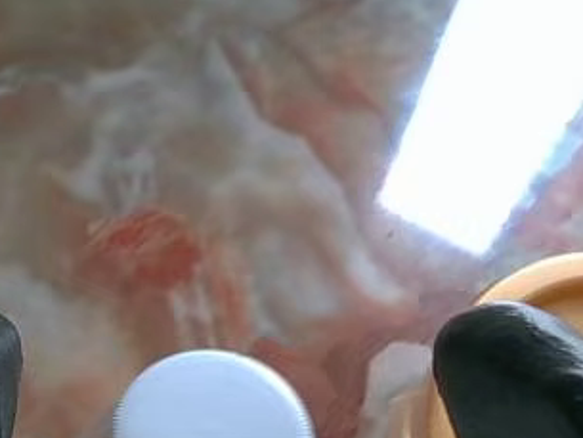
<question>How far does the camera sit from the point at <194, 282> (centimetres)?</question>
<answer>28 centimetres</answer>
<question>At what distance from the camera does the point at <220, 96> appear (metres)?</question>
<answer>0.34 metres</answer>
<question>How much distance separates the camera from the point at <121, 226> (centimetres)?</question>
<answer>29 centimetres</answer>
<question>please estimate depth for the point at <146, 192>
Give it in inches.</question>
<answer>12 inches</answer>
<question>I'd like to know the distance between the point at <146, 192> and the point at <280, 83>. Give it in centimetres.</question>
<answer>9 centimetres</answer>
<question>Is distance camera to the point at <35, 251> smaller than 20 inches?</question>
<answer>Yes</answer>
